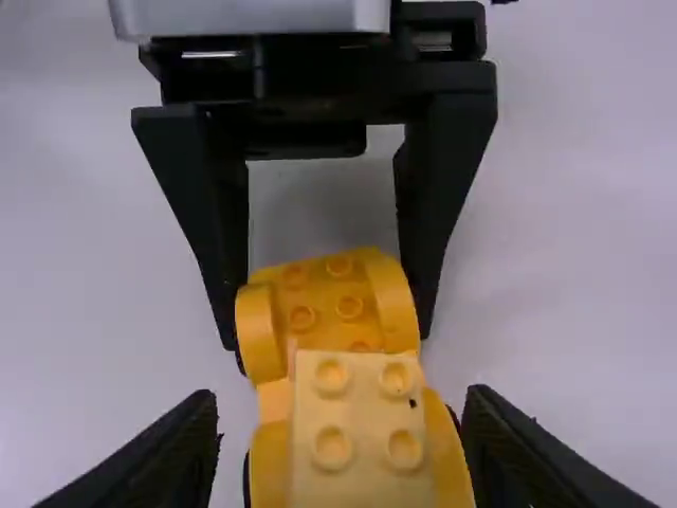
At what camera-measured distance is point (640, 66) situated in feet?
0.765

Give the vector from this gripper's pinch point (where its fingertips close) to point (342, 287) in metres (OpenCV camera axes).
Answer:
(0.000, -0.026, 0.039)

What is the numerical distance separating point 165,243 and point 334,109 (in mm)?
110

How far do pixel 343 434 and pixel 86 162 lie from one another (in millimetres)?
214

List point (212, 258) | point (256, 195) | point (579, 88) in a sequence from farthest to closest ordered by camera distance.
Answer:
point (579, 88) > point (256, 195) > point (212, 258)

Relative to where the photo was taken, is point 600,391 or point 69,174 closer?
point 600,391

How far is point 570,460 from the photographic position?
0.060 metres

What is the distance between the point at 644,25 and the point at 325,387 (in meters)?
0.305

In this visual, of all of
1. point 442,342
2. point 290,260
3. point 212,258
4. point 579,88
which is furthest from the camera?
point 579,88

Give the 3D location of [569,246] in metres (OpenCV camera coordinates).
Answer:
(0.096, -0.005, 0.172)

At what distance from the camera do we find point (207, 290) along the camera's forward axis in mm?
133

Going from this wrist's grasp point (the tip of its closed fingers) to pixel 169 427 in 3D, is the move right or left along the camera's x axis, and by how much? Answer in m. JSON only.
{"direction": "left", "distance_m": 0.031}

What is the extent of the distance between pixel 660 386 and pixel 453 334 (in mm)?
70

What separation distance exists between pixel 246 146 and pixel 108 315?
9.2cm

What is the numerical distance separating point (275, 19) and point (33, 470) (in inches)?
6.38

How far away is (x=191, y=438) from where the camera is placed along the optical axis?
7.9 cm

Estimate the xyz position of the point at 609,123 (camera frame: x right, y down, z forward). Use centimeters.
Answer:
(13.8, -6.9, 21.0)

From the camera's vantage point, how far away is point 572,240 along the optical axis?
0.569 ft

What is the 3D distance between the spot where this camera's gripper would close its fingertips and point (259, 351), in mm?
38

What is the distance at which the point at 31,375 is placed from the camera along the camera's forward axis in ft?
0.521

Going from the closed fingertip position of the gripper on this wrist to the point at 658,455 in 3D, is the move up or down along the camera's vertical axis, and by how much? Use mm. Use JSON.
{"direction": "down", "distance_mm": 27}

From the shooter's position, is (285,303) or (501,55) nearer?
(285,303)

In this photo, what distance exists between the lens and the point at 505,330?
0.155 meters

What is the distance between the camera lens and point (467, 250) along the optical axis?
0.175 metres

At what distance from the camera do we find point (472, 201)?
0.189 meters

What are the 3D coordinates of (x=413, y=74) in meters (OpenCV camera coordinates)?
(0.019, -0.049, 0.109)

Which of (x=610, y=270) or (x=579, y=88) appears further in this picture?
(x=579, y=88)
